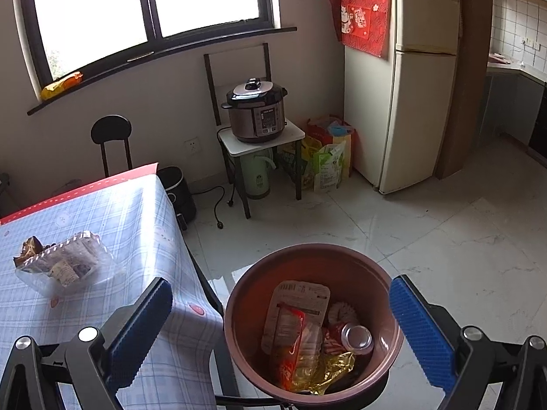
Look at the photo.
Query: In the robot's view, is the rice cooker narrower than 40 centimeters?
1) Yes 2) No
Result: 1) Yes
Query: Relative to the rice cooker, is the brown bin at [353, 277] farther from or closer to the camera?
1) farther 2) closer
Result: 2) closer
Query: Taking the rice cooker as the fixed target, in which direction, right or left, must the brown bin at [353, 277] travel within the frame?
1) left 2) right
Result: 1) left
Query: In the camera image, is the rice cooker up or down from the brown bin at [353, 277]?
1) down 2) up
Result: 2) up
